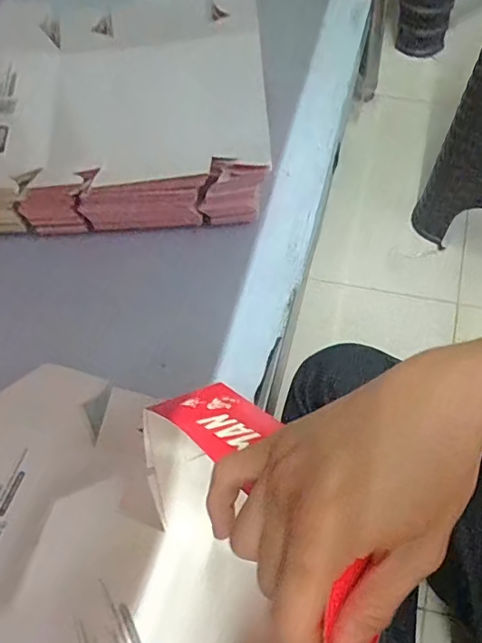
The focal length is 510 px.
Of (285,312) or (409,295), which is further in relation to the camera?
(409,295)

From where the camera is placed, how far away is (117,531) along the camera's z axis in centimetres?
36.9

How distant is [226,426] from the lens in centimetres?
29.2

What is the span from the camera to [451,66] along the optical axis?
0.94m

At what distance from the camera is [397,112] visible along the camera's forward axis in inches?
34.33

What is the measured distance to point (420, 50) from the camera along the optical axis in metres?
0.97

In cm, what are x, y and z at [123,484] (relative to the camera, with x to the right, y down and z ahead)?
(-8.8, 12.7, 39.0)

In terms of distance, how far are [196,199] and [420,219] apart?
36.7 cm

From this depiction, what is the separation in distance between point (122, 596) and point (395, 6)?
3.073 ft

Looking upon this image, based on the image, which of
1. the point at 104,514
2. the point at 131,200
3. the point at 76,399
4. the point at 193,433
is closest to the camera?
the point at 193,433

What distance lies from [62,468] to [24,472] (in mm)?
32

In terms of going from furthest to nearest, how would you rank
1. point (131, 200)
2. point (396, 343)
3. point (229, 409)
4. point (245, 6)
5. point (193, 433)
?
point (396, 343)
point (245, 6)
point (131, 200)
point (229, 409)
point (193, 433)

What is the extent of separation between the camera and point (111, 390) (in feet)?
1.46

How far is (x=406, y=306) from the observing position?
693mm

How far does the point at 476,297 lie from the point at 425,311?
0.07 m

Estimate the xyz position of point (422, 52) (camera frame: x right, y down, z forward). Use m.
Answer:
(0.338, -0.480, 0.973)

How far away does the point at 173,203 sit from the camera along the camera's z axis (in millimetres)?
525

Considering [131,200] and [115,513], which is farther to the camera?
[131,200]

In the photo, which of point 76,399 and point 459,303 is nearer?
point 76,399

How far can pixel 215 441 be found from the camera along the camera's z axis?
0.28 meters

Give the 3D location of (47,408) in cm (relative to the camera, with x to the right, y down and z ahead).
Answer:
(-16.5, 8.0, 46.4)

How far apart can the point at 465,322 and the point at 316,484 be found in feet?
1.91

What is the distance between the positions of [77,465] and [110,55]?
0.49m
